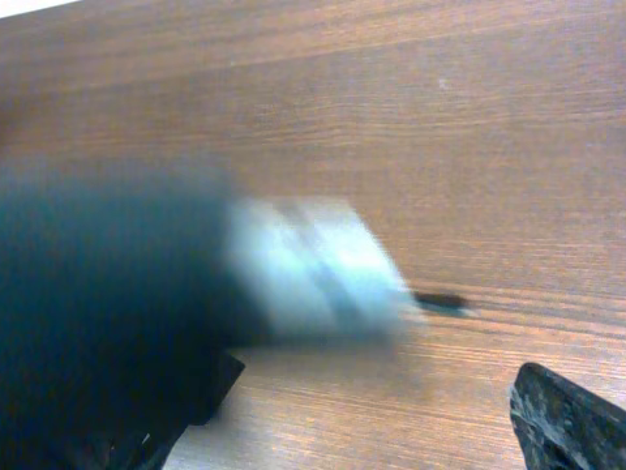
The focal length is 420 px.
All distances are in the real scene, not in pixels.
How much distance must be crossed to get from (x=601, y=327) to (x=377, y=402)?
179 millimetres

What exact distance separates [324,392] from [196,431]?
13.2cm

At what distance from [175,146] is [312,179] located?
17.8 cm

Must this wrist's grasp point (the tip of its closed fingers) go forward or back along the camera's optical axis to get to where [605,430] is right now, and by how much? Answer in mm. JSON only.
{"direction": "back", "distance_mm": 26}

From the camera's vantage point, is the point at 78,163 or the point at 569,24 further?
the point at 78,163

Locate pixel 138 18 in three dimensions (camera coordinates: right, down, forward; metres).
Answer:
(-0.232, -0.288, 0.558)

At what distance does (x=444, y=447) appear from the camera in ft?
1.072

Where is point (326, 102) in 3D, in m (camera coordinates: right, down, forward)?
(0.014, -0.136, 0.434)

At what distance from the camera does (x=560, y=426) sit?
3.14 inches

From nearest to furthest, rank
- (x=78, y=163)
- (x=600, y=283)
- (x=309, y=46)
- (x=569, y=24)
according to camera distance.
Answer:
1. (x=600, y=283)
2. (x=569, y=24)
3. (x=309, y=46)
4. (x=78, y=163)

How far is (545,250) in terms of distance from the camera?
1.102 feet

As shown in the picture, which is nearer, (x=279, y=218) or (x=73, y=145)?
(x=279, y=218)

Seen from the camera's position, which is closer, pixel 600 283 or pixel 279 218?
pixel 600 283

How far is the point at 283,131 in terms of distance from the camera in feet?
1.451

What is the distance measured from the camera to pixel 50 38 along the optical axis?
2.008ft

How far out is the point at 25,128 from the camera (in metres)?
0.583

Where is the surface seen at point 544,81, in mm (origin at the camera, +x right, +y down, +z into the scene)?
(202, -134, 367)

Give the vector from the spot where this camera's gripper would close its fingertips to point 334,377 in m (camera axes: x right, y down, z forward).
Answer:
(0.019, 0.089, 0.271)

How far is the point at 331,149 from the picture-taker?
41.9 centimetres

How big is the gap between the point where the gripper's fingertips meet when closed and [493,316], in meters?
0.284

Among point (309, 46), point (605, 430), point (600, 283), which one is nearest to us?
point (605, 430)

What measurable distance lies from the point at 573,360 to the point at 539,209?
0.119m

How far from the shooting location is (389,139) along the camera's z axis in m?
0.402

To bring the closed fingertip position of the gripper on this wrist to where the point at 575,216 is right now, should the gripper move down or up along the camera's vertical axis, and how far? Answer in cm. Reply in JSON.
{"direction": "up", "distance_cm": 5.0}

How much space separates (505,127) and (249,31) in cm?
30.5

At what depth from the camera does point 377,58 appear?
1.397 feet

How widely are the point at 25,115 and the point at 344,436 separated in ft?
1.962
